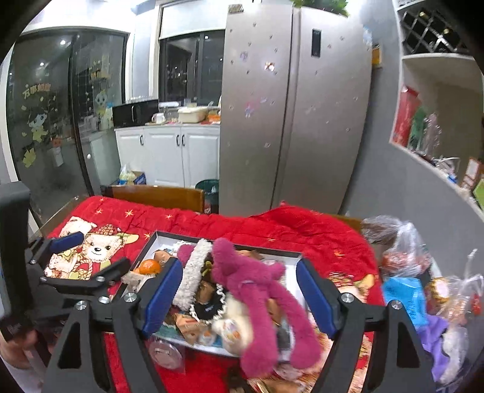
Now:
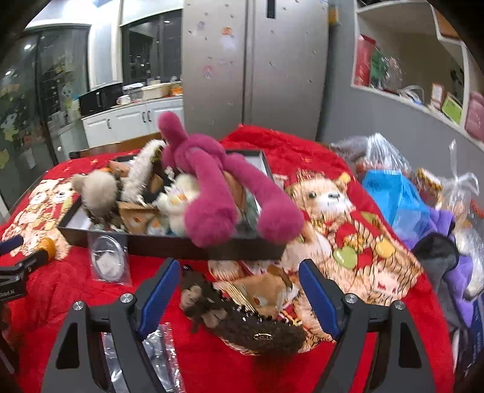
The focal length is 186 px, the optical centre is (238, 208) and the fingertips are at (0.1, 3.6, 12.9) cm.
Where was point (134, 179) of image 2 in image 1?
[186, 289]
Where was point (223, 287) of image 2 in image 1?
[255, 383]
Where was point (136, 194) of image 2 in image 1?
[188, 304]
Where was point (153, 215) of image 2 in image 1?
[205, 327]
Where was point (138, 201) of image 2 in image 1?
[192, 314]
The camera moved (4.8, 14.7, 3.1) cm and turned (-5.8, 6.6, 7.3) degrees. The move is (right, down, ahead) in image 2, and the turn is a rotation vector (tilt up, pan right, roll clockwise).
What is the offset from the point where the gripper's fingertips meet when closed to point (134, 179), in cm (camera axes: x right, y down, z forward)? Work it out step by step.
In image 1: (186, 289)
Lens distortion: too large to triangulate
Estimated depth: about 22.5 cm
Right of the camera: about -14.2 cm
Down from the camera: about -4.0 cm
Offset = (right, down, depth) - fingertips = (-14.2, -4.0, 22.5) - (0.1, 3.6, 12.9) = (-14.3, -7.6, 9.6) cm
If I closed now, would that point be between the fingertips? no
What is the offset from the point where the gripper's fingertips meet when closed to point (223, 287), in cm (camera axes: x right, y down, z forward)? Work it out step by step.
In image 1: (255, 383)
Lens distortion: too large to triangulate
Estimated depth: about 17.5 cm
Right of the camera: about -1.5 cm
Down from the camera: about 7.9 cm
Offset = (right, down, depth) - fingertips = (-1.5, 7.9, 17.5) - (0.1, 3.6, 12.9) = (-1.6, 4.3, 4.6) cm
If I closed now, would that point be between the fingertips? no
